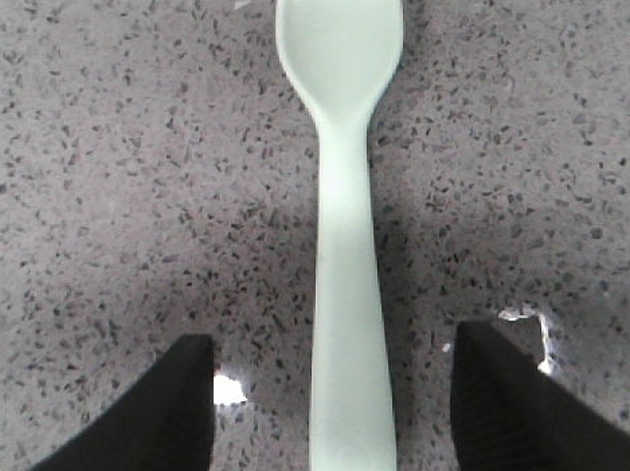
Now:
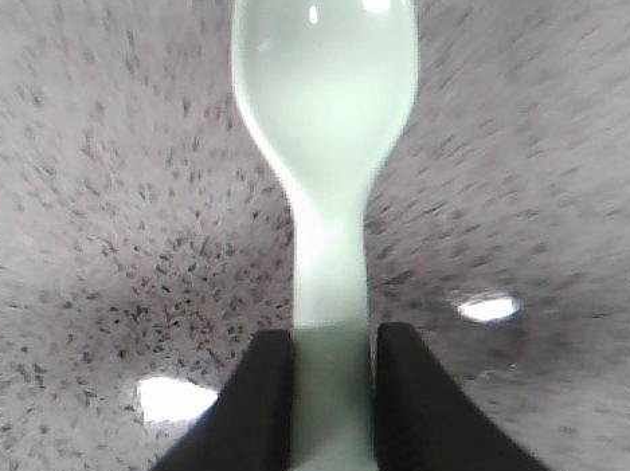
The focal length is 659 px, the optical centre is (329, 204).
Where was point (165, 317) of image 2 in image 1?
[234, 282]
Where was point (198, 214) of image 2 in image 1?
[268, 187]
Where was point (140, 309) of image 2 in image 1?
[211, 273]
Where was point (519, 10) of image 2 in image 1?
[574, 10]
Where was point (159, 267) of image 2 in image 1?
[230, 235]
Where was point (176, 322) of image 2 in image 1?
[244, 288]
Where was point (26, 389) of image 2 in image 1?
[101, 344]
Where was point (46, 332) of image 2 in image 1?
[123, 291]
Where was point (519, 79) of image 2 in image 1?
[573, 74]
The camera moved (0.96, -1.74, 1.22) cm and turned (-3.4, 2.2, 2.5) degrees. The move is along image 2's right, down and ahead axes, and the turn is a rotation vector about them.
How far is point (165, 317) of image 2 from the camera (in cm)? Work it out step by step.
Match in image 1: (234, 282)
Lens distortion: small
With the camera's turn undone = (234, 282) rotated by (3.4, -2.2, -2.5) degrees = (211, 248)
Shift in y = 248 − 317 = -69 px
Pixels from centre = 248 − 204 = 44 px
Depth = (focal length × move down − pixels from centre × move ahead) ÷ shift = (659 × (-1.74) − 44 × 1.22) ÷ (-69) = (-1146.66 − 53.68) ÷ (-69) = -1200.34 ÷ (-69) = 17.4 cm
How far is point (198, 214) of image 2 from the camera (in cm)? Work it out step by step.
Match in image 1: (268, 187)
Lens distortion: small
With the camera's turn undone = (268, 187) rotated by (3.4, -2.2, -2.5) degrees = (241, 151)
Shift in y = 151 − 214 = -63 px
Pixels from centre = 151 − 204 = -53 px
Depth = (focal length × move down − pixels from centre × move ahead) ÷ shift = (659 × (-1.74) − (-53) × 1.22) ÷ (-63) = (-1146.66 − (-64.66)) ÷ (-63) = -1082 ÷ (-63) = 17.2 cm
